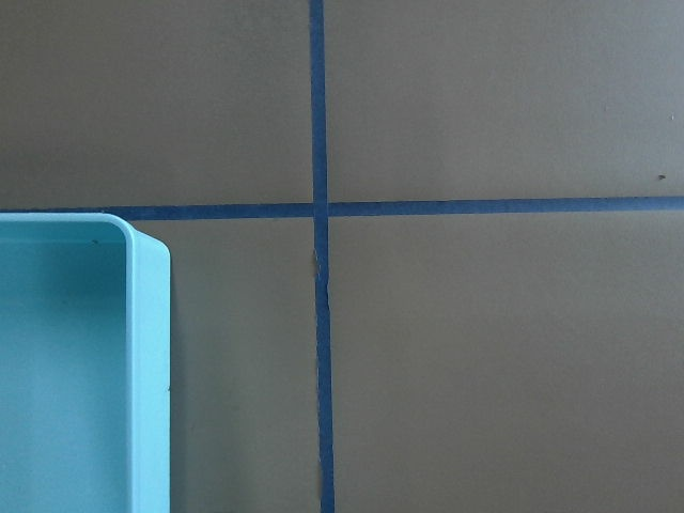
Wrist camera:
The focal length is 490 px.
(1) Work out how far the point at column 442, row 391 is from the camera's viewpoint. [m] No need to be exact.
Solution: 0.37 m
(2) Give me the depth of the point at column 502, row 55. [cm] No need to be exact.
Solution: 37 cm
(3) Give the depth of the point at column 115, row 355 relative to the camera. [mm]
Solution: 341 mm
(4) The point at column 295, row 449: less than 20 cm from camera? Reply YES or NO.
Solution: NO
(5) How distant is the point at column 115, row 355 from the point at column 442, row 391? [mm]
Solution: 235 mm
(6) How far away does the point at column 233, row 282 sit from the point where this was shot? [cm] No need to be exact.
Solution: 35 cm
